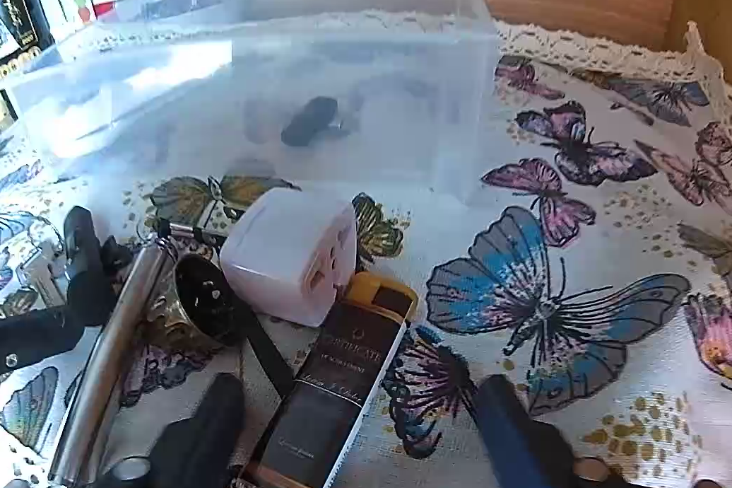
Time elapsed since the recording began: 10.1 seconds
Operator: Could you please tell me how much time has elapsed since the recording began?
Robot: The elapsed time since the recording began is 10.1 seconds.
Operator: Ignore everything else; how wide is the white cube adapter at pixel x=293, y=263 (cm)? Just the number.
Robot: 4.1
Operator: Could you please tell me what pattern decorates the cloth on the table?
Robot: The cloth is printed with colourful butterflies and small golden-brown spots.
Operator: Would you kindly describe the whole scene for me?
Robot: A group of small objects, including a whitish plug adapter, a shiny metal tube and a dark box with a yellow-orange end, lies on a patterned cloth with lace trim. A clear plastic container stands behind them with a small dark object visible in it or through it. Dark gripper fingers reach in from the bottom edge.
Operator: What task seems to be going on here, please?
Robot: Possibly picking up or sorting small objects
